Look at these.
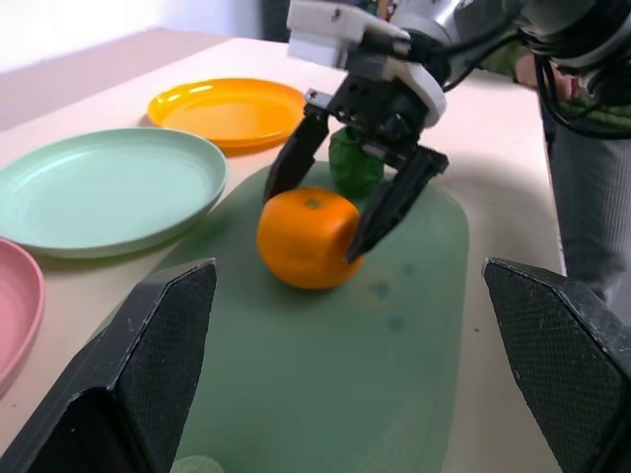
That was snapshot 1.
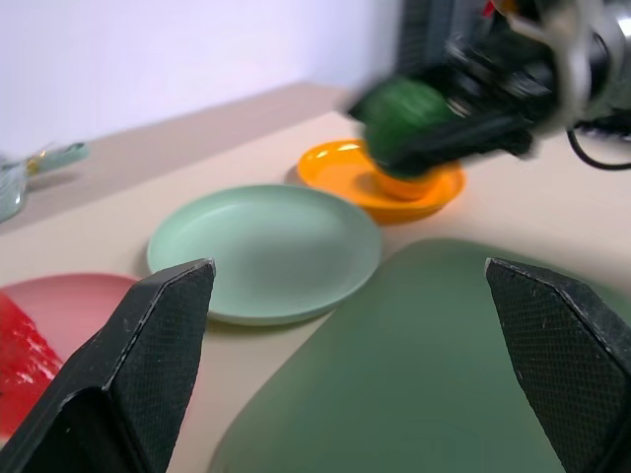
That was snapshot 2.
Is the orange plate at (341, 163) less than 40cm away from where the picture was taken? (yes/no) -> no
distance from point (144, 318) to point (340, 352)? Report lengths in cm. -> 20cm
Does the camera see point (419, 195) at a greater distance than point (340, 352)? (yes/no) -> yes
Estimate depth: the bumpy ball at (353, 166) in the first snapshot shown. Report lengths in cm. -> 32cm
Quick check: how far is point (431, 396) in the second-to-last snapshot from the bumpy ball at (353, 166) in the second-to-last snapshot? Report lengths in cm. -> 19cm
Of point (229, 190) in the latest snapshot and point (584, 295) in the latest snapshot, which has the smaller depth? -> point (584, 295) in the latest snapshot
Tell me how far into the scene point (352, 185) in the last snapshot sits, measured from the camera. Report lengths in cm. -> 45cm
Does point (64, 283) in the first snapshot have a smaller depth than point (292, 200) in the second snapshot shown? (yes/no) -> yes
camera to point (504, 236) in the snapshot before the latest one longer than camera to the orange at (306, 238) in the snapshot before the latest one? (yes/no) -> yes
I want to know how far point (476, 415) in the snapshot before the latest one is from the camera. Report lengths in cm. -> 20cm
